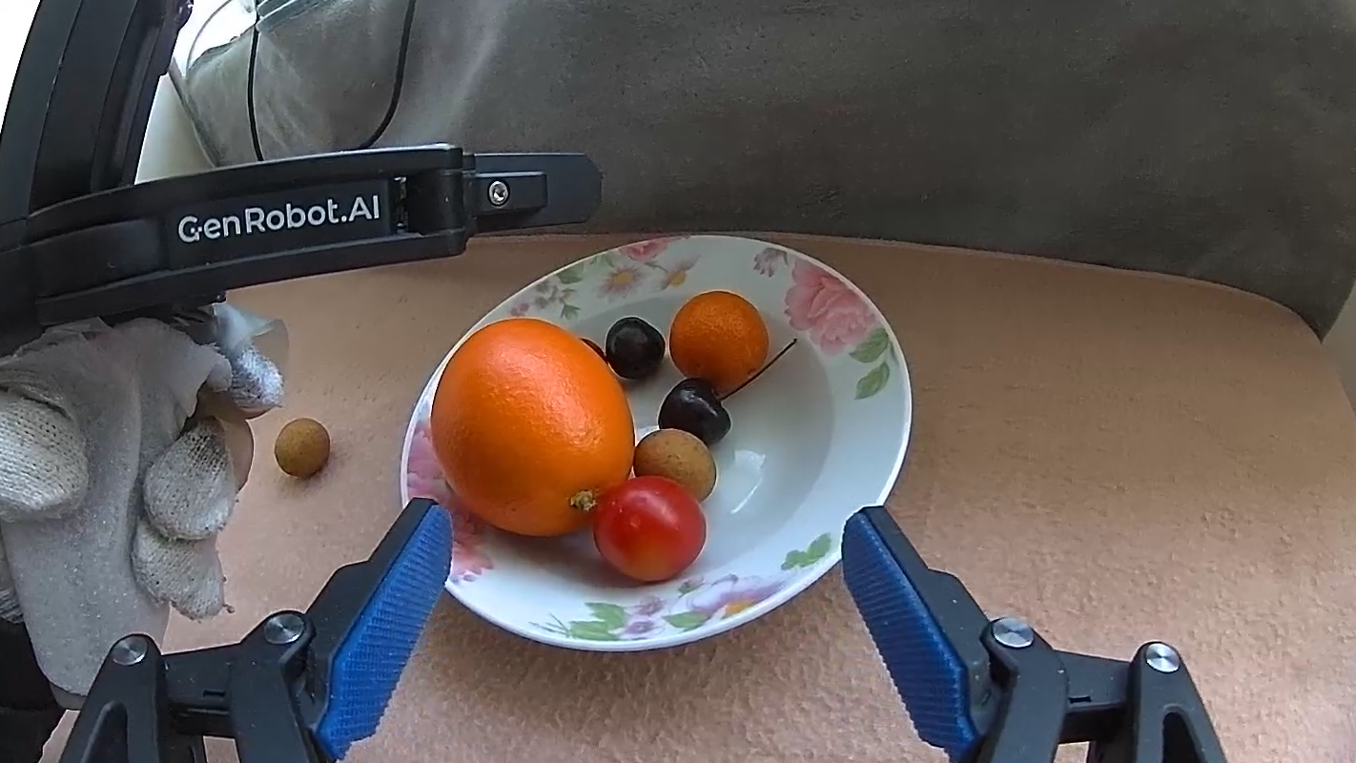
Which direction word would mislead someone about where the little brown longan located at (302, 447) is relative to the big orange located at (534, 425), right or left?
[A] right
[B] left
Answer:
A
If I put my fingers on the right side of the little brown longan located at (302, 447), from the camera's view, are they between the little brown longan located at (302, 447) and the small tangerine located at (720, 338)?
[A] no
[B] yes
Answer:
B
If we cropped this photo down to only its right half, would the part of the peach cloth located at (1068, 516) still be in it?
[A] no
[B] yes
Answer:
B
